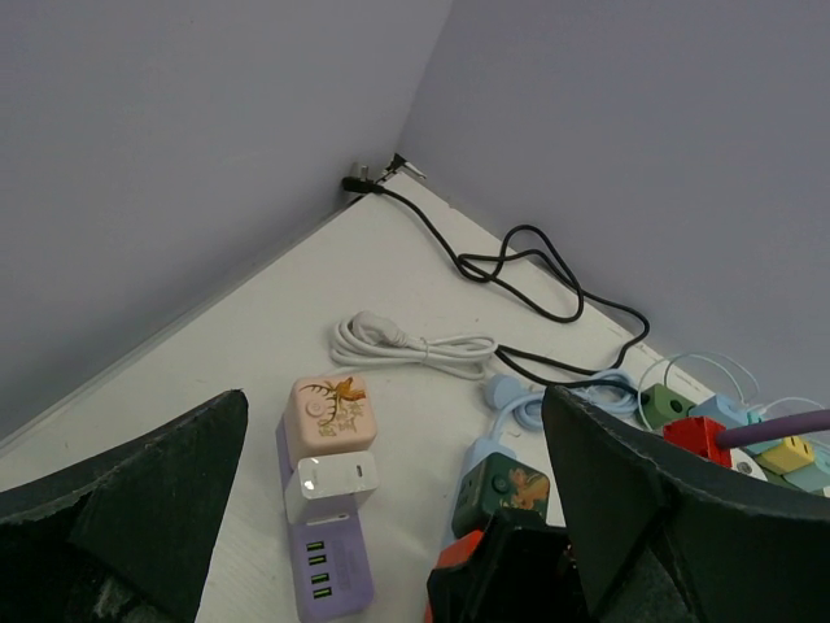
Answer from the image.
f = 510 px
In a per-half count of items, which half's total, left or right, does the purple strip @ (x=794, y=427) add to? right
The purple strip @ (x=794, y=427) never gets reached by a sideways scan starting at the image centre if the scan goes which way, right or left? left
